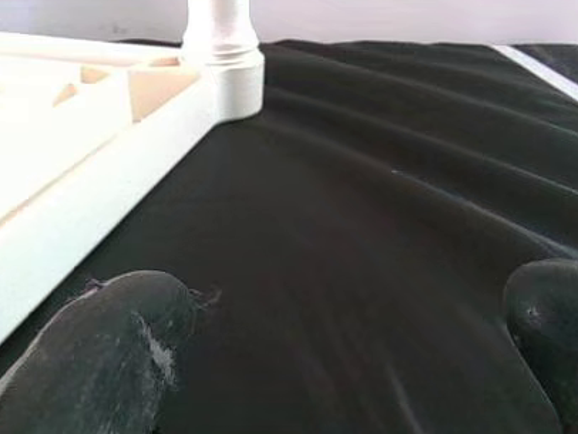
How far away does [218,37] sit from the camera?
0.367m

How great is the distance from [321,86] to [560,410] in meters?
0.416

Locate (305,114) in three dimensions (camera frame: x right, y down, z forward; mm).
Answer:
(12, -73, 414)

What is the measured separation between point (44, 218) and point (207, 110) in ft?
0.567

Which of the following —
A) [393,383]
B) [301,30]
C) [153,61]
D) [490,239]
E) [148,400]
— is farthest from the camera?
[301,30]

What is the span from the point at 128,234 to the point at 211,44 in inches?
6.23

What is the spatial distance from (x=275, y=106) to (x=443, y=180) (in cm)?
15.5

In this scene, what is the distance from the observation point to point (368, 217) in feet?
0.952

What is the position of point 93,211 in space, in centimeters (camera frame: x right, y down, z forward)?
(-8.1, -0.2, 24.0)

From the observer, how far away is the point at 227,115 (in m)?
0.388

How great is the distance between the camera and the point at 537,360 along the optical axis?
0.086m

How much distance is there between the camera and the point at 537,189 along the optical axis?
309mm

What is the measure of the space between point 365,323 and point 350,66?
335 mm

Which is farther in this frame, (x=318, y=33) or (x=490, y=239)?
(x=318, y=33)

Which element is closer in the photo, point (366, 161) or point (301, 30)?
point (366, 161)

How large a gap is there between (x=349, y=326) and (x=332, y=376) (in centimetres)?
2.8

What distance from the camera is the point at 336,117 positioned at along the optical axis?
0.403 metres

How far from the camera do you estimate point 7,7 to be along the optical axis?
554 millimetres

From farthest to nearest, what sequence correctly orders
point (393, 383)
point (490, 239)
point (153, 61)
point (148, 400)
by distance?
1. point (153, 61)
2. point (490, 239)
3. point (393, 383)
4. point (148, 400)

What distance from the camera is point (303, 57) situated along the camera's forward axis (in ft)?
1.684

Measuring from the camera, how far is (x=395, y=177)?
1.059ft

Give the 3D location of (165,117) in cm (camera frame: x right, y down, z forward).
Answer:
(-6.4, -5.2, 30.3)

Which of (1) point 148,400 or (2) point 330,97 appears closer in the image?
(1) point 148,400
